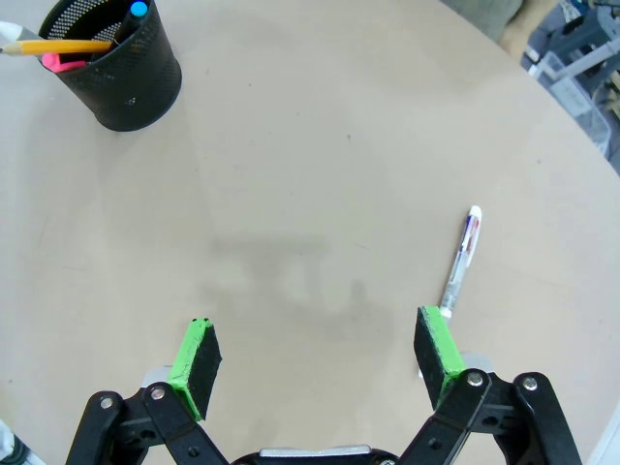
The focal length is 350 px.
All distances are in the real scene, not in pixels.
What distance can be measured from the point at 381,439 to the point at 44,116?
38.6cm

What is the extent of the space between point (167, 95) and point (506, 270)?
305 millimetres

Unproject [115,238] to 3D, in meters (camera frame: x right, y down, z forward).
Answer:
(-0.141, -0.001, 0.228)

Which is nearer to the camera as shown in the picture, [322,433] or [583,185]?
[322,433]

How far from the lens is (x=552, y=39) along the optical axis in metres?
1.168

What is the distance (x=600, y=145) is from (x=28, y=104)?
1943 millimetres

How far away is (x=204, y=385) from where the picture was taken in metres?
0.112

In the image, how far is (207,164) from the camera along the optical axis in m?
0.242

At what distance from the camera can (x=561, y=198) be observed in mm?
284

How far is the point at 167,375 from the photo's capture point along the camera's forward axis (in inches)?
3.93

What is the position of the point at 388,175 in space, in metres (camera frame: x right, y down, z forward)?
(0.060, -0.049, 0.259)

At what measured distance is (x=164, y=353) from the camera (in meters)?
0.226

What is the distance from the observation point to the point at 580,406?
0.890 feet

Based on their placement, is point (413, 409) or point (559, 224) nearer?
point (413, 409)

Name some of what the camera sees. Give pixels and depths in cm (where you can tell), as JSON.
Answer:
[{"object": "silvery pen", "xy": [460, 264], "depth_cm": 25.4}, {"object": "black mesh pen holder", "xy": [121, 68]}, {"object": "yellow pencil", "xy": [68, 46], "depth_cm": 12.5}, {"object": "blue-tipped dark pen", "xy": [134, 15], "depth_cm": 14.1}]

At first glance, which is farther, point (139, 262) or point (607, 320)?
point (607, 320)

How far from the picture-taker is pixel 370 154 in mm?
259

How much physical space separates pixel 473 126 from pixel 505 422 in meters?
0.263
